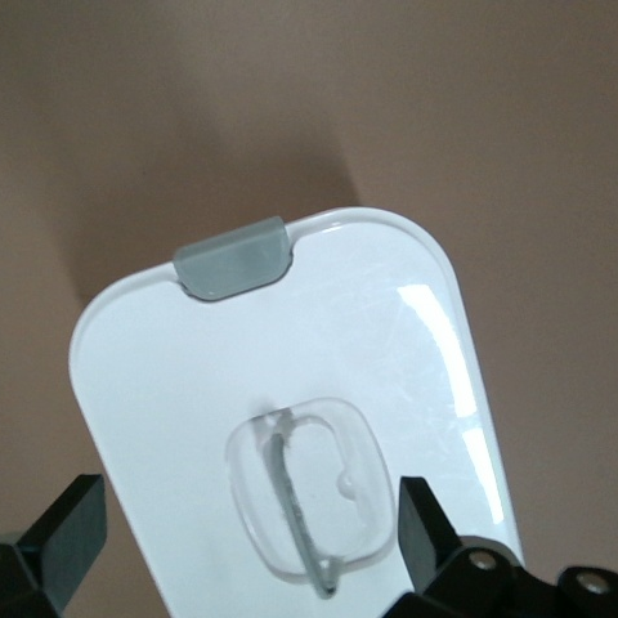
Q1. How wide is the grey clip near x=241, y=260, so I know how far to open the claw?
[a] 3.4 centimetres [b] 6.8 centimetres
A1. a

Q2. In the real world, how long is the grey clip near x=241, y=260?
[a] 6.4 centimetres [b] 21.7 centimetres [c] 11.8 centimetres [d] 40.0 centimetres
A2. a

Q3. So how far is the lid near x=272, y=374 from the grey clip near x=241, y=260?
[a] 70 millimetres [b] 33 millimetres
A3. a

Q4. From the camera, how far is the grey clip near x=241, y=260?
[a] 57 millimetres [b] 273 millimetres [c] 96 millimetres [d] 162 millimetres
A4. b

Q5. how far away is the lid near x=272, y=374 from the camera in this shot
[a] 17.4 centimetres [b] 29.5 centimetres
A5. b

